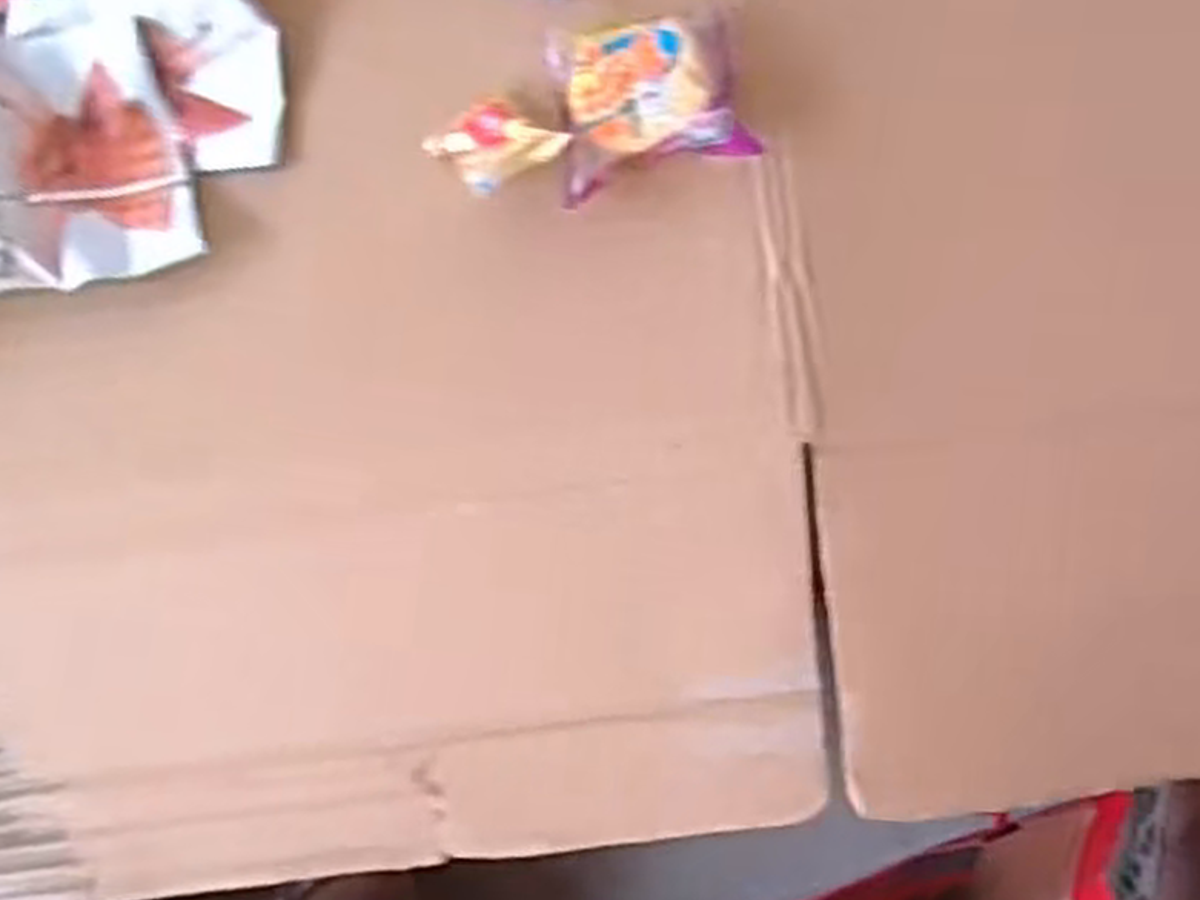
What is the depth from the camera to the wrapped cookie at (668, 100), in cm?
35.8
